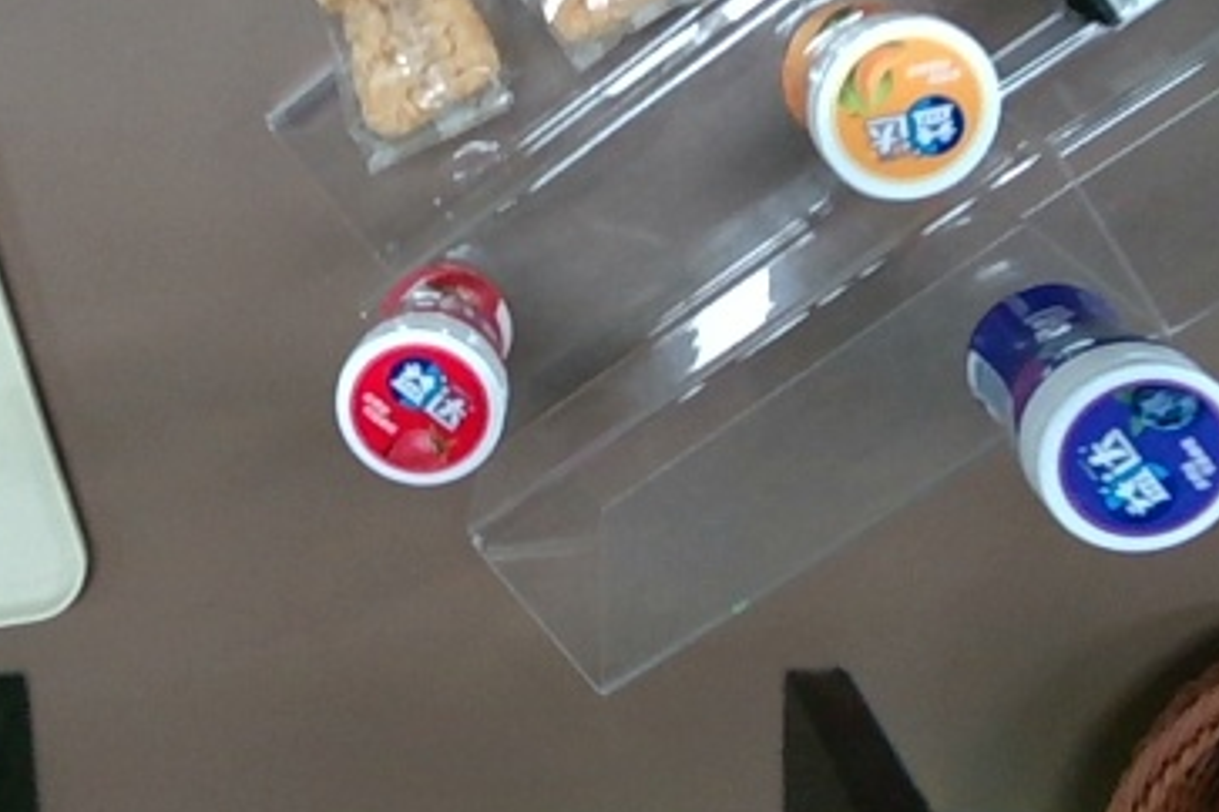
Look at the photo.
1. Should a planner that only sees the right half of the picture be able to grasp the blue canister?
yes
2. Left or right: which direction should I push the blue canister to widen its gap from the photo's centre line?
right
